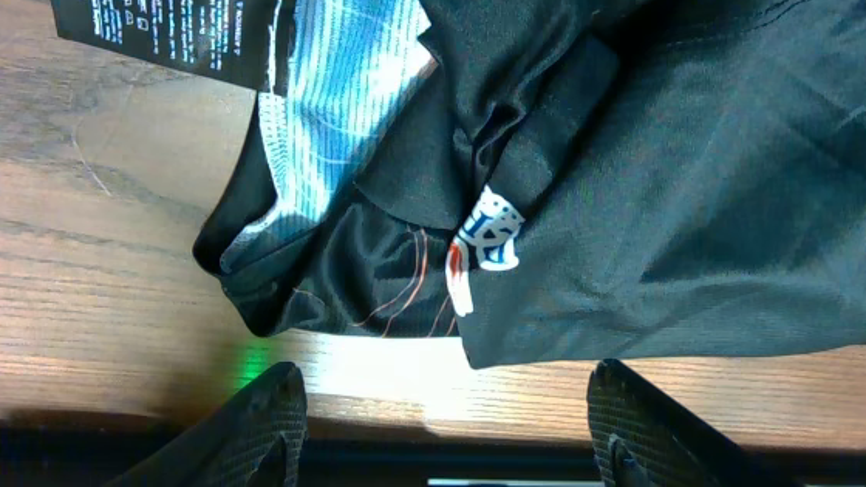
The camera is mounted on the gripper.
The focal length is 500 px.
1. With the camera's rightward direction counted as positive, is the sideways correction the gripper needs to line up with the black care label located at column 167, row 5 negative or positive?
Negative
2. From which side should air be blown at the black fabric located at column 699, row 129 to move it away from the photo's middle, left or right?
Left
